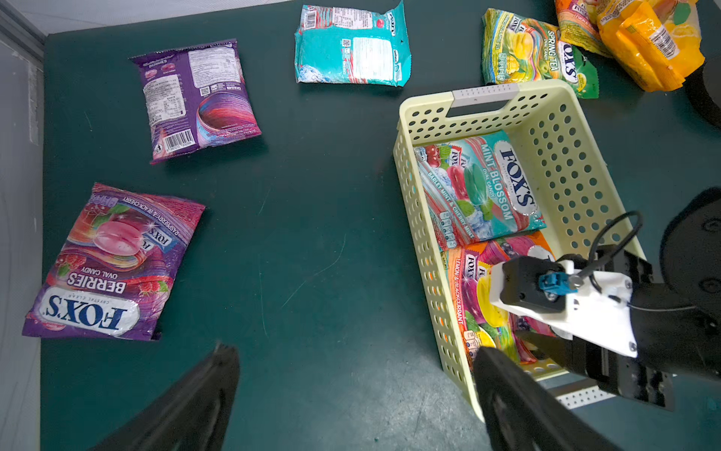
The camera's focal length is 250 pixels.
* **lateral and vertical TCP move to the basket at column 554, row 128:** right by 0.25 m / up by 0.04 m
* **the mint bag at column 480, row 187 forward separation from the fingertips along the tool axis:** 0.24 m
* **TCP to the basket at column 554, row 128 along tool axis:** 0.26 m
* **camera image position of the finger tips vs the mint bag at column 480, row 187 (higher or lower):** lower
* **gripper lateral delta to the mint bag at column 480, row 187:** right by 0.16 m
